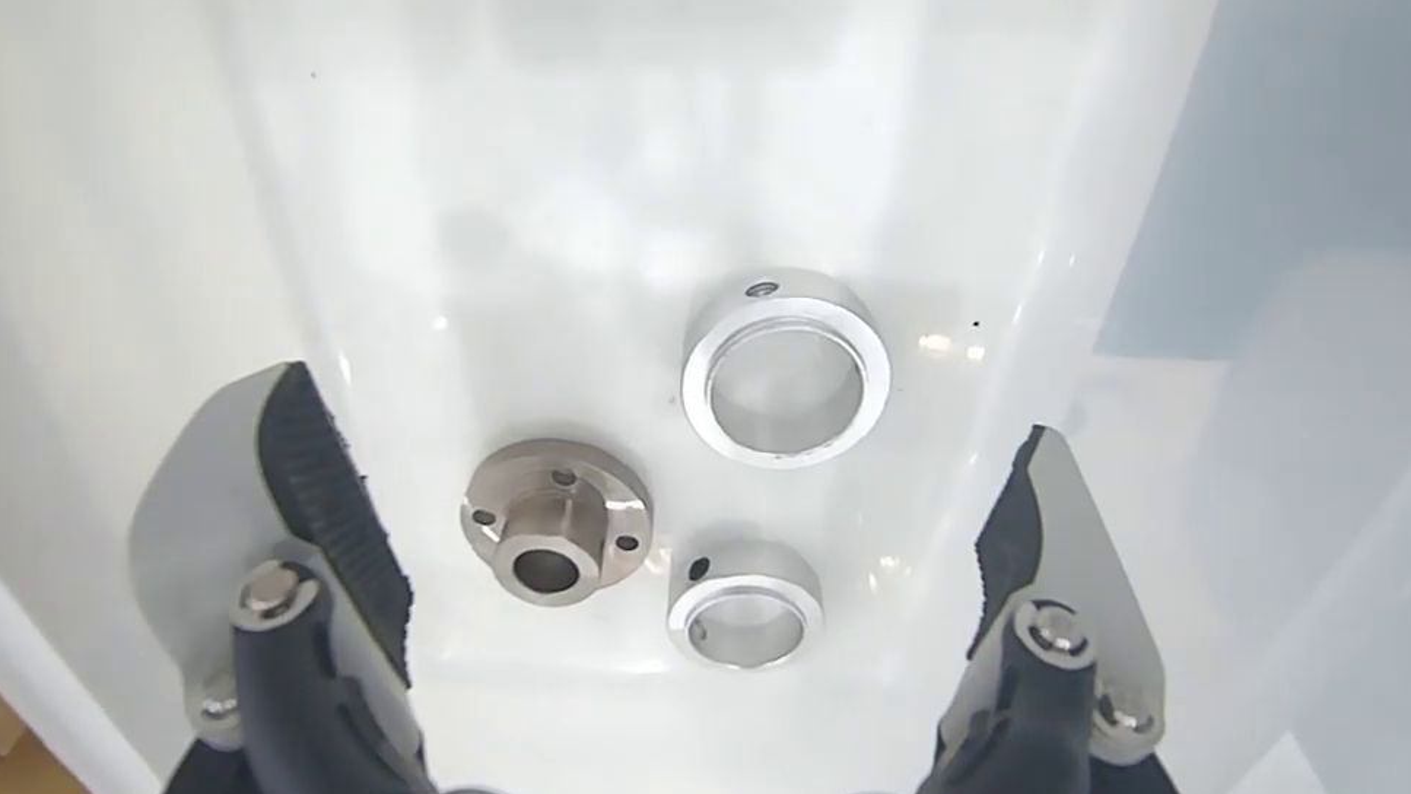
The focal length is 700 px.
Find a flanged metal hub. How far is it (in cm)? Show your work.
Pixel: (553, 527)
Opposite edges: (486, 564), (630, 468)
Apparent span = sqrt((630 - 486)^2 + (564 - 468)^2) = 173 px
Real span: about 4.6 cm
Distance = focal length * real span / apparent span = 700 * 4.6 / 173 = 18.6 cm
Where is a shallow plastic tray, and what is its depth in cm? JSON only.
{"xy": [1141, 59], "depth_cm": 13.3}
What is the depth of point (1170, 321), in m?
0.164
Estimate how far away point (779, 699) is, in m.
0.257
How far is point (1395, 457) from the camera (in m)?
0.184
